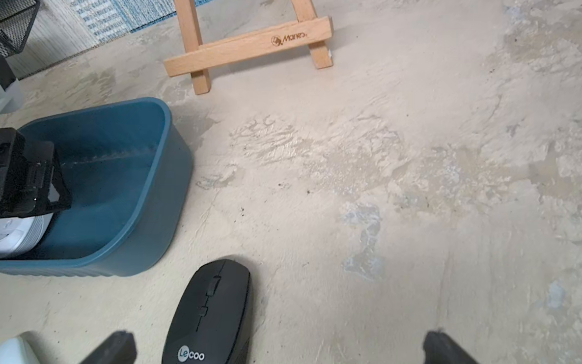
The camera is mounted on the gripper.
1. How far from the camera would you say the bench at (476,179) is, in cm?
26.2
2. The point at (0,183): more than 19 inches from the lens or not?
No
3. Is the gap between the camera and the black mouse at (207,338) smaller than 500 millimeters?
Yes
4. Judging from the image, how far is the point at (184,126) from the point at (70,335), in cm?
22.7
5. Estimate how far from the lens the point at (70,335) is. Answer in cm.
29.8
